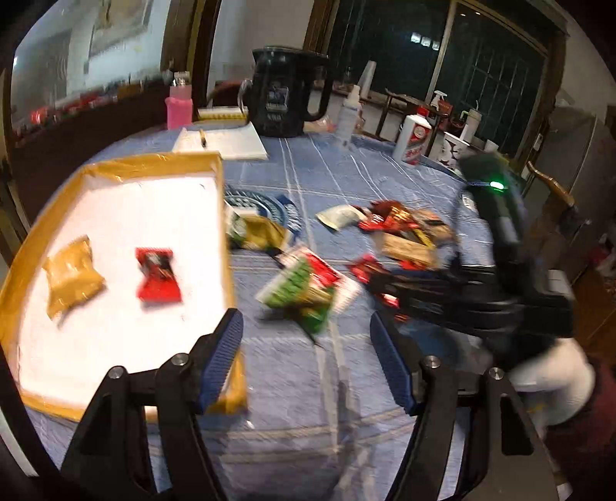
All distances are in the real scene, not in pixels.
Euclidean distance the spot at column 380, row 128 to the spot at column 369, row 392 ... 62.2 in.
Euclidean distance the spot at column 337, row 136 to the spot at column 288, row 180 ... 10.2 in.
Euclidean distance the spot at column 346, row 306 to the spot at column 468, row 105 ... 71.9 in.
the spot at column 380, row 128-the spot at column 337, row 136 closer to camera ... The spot at column 337, row 136.
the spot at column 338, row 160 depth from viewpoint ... 18.9 in.
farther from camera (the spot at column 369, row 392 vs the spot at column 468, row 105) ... The spot at column 468, row 105.
